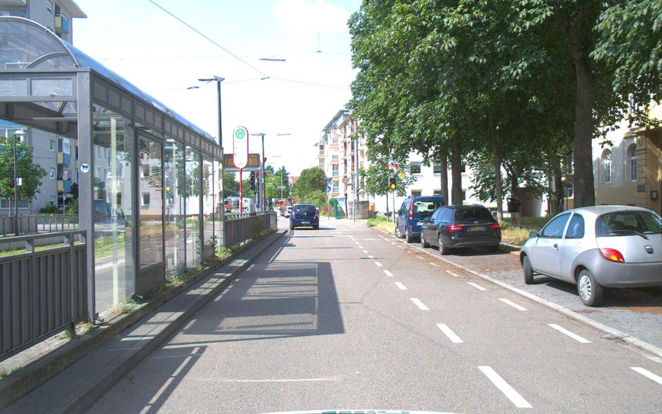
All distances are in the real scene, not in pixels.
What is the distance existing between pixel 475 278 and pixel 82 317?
8.37 meters

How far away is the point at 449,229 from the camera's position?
54.4 feet

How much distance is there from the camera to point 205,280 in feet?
33.7

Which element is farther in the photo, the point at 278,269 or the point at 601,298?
the point at 278,269

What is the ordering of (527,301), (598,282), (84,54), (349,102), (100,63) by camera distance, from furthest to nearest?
(349,102) → (527,301) → (598,282) → (100,63) → (84,54)

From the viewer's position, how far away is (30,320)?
176 inches

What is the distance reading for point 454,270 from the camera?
13.3 metres

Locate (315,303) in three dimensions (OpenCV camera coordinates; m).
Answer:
(-0.32, 1.49, 8.72)

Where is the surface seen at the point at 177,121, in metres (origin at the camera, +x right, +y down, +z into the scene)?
(-2.63, -1.28, 9.19)

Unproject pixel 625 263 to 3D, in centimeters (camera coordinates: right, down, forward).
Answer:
(422, 84, 813)

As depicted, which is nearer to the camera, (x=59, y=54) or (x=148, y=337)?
(x=148, y=337)

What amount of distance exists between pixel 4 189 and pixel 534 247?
3783 cm

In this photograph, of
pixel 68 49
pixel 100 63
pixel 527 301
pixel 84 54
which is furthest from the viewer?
pixel 527 301

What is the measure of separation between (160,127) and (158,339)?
11.4 ft

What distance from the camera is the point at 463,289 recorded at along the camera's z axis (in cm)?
1034

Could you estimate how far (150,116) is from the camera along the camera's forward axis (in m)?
7.82

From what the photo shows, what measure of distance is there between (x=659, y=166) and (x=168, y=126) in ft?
108

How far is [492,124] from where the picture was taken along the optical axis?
964 inches

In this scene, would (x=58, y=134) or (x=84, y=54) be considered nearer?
(x=84, y=54)

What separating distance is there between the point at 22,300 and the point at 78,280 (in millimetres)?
1066

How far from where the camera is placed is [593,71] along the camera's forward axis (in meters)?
16.7

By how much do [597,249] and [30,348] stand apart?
7455 mm

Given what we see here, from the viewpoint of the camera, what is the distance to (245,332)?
6.80 meters
